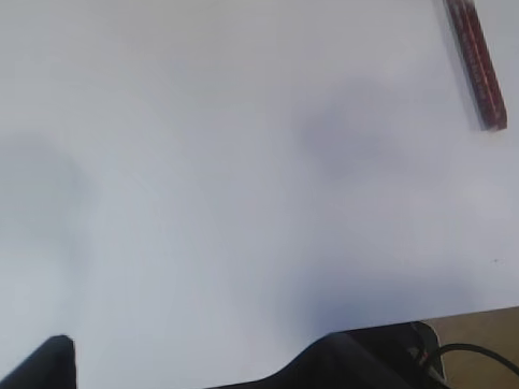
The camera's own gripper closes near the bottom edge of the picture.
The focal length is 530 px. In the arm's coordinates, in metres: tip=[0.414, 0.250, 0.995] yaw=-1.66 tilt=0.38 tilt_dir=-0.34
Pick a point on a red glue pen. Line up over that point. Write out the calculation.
Red glue pen: pixel (477, 56)
Going straight down, the gripper lands at: (157, 280)
Error right in the picture ≈ 0.214 m
Error up in the picture ≈ 0.152 m
Picture right, in the arm's axes = (cos(yaw), sin(yaw)) = (cos(-1.66), sin(-1.66)) = (-0.089, -0.996)
Picture up, in the arm's axes = (-sin(yaw), cos(yaw)) = (0.996, -0.089)
Move = error right × picture right + error up × picture up = 0.214 × (-0.089, -0.996) + 0.152 × (0.996, -0.089) = (0.132, -0.227) m
Goal = tip + move = (0.414, 0.250) + (0.132, -0.227) = (0.546, 0.023) m
Length of the move = √(0.132² + (-0.227)²) = 0.263 m
Lined up before moving (within 0.02 m)? 0.263 ≥ 0.02, so no
